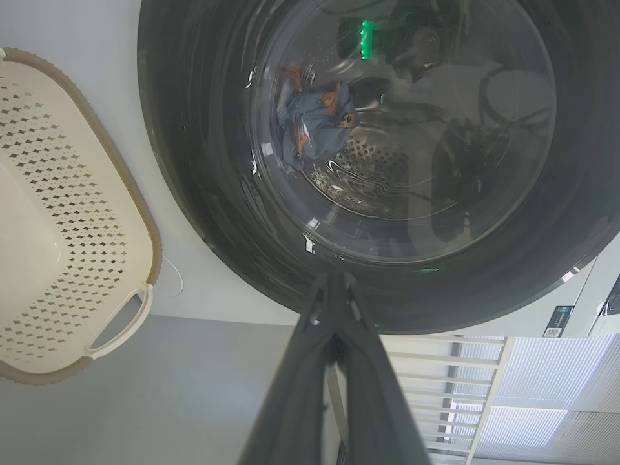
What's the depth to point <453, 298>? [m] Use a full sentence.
Point <453, 298> sits 0.352 m from the camera.
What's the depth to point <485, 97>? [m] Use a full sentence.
Point <485, 97> sits 0.282 m from the camera.
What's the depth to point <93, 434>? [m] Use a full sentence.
Point <93, 434> sits 0.486 m from the camera.
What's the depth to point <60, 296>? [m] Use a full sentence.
Point <60, 296> sits 0.436 m from the camera.
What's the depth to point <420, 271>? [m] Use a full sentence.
Point <420, 271> sits 0.358 m from the camera.
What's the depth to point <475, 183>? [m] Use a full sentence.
Point <475, 183> sits 0.324 m from the camera.
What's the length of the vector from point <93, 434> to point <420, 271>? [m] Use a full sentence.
From point <93, 434> to point <420, 271> it is 0.525 m.
